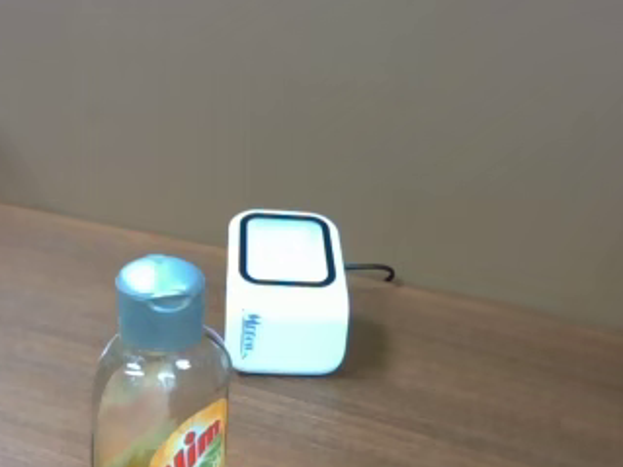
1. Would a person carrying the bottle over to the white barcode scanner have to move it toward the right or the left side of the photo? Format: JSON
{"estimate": "right"}
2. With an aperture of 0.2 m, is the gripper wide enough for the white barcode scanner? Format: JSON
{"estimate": true}
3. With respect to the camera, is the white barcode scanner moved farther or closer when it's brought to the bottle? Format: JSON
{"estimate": "closer"}
